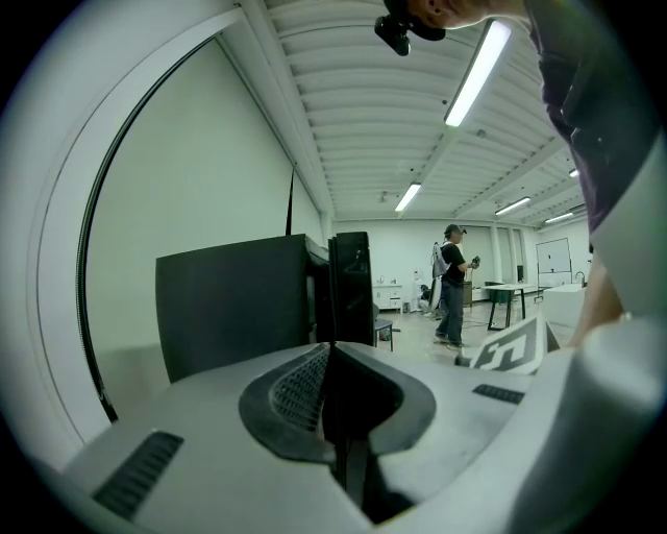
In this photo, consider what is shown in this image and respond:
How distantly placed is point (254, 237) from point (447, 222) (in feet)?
17.314

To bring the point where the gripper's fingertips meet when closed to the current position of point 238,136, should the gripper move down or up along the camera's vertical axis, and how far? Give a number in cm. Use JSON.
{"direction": "up", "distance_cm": 97.7}

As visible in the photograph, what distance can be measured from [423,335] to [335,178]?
3245 mm

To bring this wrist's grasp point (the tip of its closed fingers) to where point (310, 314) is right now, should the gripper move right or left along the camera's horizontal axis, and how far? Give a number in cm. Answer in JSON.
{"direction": "left", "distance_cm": 3.2}

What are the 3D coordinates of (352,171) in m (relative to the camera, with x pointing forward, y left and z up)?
(2.609, -0.382, 1.737)

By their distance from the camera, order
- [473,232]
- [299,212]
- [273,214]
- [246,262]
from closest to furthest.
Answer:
[246,262] < [273,214] < [299,212] < [473,232]

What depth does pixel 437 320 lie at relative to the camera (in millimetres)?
2898

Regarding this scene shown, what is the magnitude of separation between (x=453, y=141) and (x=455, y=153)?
1.951ft

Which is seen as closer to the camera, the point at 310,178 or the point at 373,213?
the point at 310,178

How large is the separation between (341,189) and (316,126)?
167.6cm

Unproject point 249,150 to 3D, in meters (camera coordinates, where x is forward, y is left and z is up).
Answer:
(0.990, 0.647, 0.913)

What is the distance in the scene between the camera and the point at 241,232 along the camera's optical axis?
100.0cm

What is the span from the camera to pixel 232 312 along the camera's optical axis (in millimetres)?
177

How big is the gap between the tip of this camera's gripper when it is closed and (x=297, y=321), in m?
0.071

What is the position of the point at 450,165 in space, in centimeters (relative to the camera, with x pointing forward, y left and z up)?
(211.9, -211.7, 180.6)

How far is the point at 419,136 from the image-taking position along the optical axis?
1.650 metres

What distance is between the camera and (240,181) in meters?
0.938

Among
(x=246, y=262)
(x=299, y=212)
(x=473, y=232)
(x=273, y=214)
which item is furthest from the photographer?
(x=473, y=232)

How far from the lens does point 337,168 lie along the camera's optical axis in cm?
252.2

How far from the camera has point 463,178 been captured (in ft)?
7.959

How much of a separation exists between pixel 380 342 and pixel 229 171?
262.2 centimetres

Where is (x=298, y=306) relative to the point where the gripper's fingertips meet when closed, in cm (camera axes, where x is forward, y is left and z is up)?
(5.6, 4.4, 1.0)

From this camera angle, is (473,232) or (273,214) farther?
(473,232)

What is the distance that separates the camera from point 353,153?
214.5 cm

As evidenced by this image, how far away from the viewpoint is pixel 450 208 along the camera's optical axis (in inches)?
149.72

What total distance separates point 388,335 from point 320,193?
275.6 cm

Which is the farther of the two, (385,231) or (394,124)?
(385,231)
